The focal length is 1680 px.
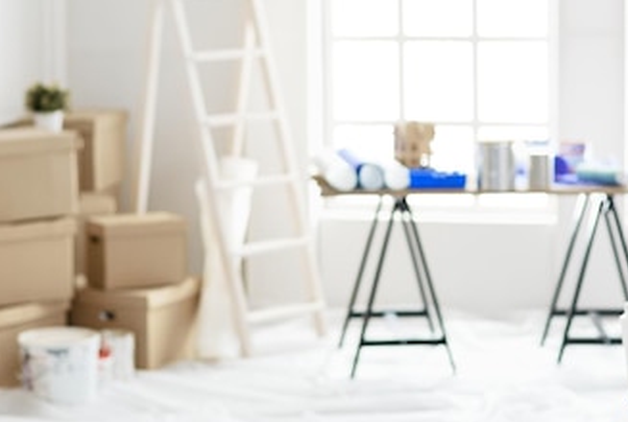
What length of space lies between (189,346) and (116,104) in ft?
4.71

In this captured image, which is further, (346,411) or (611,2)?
(611,2)

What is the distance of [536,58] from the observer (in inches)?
301

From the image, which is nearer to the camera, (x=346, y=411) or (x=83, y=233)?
(x=346, y=411)

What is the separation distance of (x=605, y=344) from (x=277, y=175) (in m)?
1.66

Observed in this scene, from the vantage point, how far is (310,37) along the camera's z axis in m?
7.58

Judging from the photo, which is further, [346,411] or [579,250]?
[579,250]

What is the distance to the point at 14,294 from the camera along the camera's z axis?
641 centimetres

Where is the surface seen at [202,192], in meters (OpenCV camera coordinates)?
(-0.46, -0.08, 6.96)

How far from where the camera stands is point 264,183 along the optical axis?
6.96 metres

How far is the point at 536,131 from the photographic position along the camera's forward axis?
7.66 metres

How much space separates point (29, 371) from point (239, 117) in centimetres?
151

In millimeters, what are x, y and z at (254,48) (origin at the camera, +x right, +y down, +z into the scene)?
(-255, -695, 7209)

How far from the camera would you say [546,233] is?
7.53 meters

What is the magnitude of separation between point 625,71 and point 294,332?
186 centimetres

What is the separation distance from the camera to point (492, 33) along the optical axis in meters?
7.66

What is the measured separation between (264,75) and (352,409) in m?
1.85

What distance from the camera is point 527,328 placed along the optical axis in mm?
7198

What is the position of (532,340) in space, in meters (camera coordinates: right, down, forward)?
(0.91, 0.54, 7.05)

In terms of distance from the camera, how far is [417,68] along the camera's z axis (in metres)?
7.71

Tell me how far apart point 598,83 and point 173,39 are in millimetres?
1927
